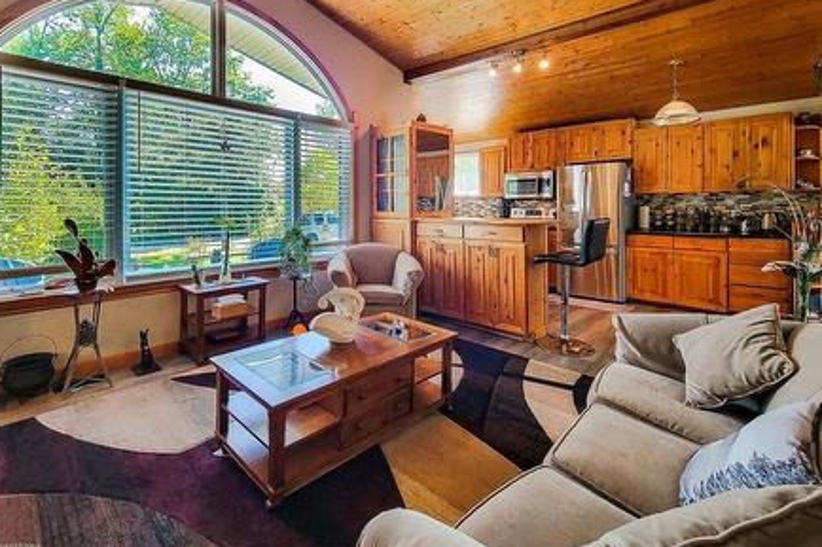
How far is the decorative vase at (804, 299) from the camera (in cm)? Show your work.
Endpoints: (805, 271), (801, 321)
Real span ≈ 23.0 cm
Span in pixels = √((805 − 801)² + (321 − 271)²) = 50 px
Focal length ≈ 400 px
Distance from the camera = focal length × real span / span in pixels = 400 × 23.0 / 50 = 184.0 cm
